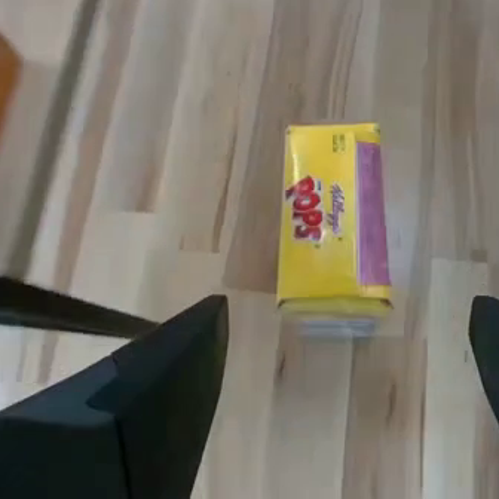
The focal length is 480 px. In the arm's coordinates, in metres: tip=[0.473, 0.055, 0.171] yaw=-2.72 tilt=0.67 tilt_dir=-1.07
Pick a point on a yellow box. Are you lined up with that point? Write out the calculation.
Yellow box: at (333, 288)
Where the gripper would land if lowered vertically: (352, 364)
Error right in the image: about -0.008 m
Error up in the image: about 0.020 m
Image right, in the arm's axes = (cos(yaw), sin(yaw)) = (cos(-2.72), sin(-2.72)) = (-0.912, -0.409)
Image up, in the arm's axes = (-sin(yaw), cos(yaw)) = (0.409, -0.912)
Move = error right * image right + error up * image up = -0.008 * (-0.912, -0.409) + 0.020 * (0.409, -0.912) = (0.015, -0.015) m
New position = tip + move = (0.473, 0.055) + (0.015, -0.015) = (0.488, 0.040) m
Length of the move = sqrt(0.015^2 + (-0.015)^2) = 0.021 m
Lined up (within 0.02 m)? 0.021 >= 0.02, so no
